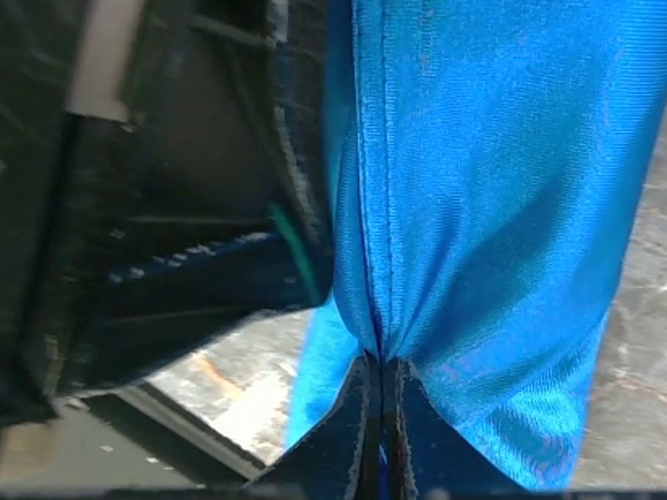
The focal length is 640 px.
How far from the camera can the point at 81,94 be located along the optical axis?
0.228 feet

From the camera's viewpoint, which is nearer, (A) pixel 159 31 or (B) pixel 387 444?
(A) pixel 159 31

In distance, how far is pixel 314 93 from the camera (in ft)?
0.370

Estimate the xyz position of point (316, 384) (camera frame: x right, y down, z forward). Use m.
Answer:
(-0.005, 0.039, 0.182)

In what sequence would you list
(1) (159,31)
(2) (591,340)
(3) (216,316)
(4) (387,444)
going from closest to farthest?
(1) (159,31)
(4) (387,444)
(3) (216,316)
(2) (591,340)

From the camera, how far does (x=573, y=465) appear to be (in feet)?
0.610

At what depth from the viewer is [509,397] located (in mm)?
164

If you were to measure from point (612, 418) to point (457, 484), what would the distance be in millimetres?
125

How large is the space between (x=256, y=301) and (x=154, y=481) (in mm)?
108

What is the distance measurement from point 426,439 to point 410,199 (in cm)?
7.0

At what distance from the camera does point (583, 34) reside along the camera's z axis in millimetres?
137

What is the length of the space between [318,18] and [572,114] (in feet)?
0.229

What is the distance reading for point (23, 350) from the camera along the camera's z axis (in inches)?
3.41

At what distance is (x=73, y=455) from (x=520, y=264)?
16.1cm

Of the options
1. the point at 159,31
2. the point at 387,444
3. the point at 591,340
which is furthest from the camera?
the point at 591,340

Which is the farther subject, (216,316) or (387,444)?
(216,316)

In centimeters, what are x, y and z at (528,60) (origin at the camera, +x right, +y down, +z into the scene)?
(4.4, -4.3, 14.1)

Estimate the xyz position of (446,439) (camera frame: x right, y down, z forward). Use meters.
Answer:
(0.017, 0.028, 0.091)

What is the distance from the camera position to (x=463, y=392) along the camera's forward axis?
159 mm

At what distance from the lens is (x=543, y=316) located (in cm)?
15.4

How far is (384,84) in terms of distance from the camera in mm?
145

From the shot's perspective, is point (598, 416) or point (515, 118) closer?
point (515, 118)

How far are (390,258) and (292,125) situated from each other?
0.047 meters
